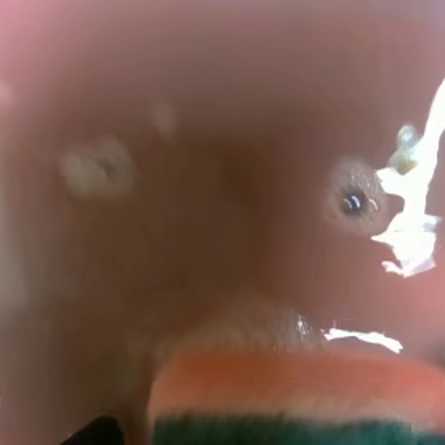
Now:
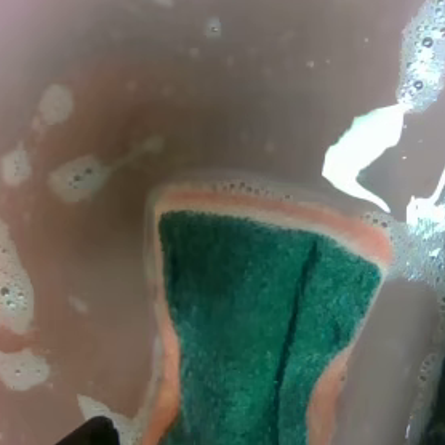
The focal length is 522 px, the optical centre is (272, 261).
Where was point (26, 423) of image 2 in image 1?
out of view
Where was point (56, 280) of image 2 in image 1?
out of view
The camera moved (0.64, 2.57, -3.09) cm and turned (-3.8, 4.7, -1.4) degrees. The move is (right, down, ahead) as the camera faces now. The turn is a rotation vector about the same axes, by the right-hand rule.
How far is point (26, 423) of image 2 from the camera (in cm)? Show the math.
Same point in image 1: out of view, so can't triangulate
Depth by eye ≈ 14.0 cm
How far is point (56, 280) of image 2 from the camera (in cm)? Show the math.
Same point in image 1: out of view, so can't triangulate
Depth by eye ≈ 13.0 cm
